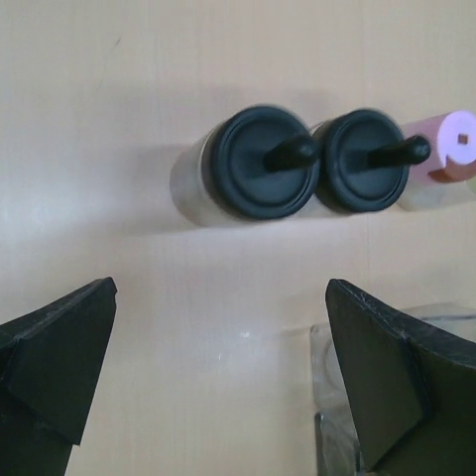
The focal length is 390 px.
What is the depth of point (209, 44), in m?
0.312
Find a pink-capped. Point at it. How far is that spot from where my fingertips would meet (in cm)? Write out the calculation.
Where the fingertips would meet: pixel (220, 286), depth ≈ 14.9 cm
Pink-capped: pixel (456, 134), depth ≈ 26.1 cm
Ahead = object depth - fingertip depth = 26.1 - 14.9 = 11.2 cm
Right of the fingertips ≈ 15.6 cm
Down from the fingertips ≈ -9.1 cm
Total distance = √(ahead² + right² + down²) = √(11.2² + 15.6² + (-9.1)²) = 21.3 cm
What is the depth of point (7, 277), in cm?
26.5
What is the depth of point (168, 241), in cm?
30.3
